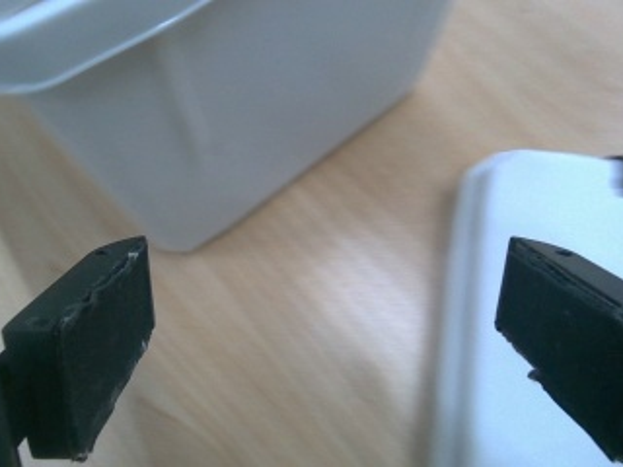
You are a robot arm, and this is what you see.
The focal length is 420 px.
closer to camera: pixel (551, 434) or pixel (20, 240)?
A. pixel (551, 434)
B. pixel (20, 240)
A
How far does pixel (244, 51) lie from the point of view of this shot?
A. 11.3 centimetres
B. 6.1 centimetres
A
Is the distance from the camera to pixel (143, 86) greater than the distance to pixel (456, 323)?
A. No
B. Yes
A
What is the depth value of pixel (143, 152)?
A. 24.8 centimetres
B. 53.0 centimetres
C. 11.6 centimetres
C
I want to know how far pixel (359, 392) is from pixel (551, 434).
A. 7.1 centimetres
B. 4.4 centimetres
A
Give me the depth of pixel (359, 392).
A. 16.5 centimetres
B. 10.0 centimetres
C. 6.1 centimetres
A
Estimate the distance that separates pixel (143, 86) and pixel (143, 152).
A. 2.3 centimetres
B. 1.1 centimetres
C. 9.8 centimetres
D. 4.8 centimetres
A
